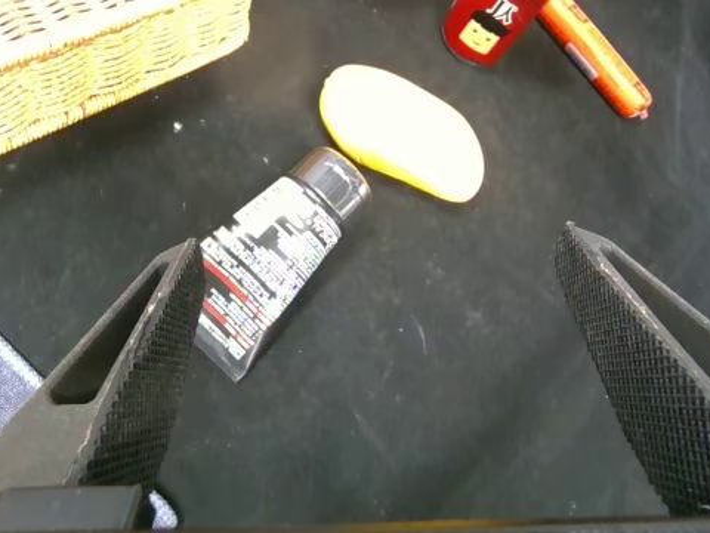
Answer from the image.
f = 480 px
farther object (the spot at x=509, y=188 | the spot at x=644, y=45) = spot at x=644, y=45
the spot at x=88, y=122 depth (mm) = 270
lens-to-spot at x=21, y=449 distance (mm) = 65
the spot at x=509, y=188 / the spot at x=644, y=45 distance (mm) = 277
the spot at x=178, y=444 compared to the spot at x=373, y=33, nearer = spot at x=178, y=444
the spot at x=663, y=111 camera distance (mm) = 470
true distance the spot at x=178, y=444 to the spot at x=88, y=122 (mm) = 188
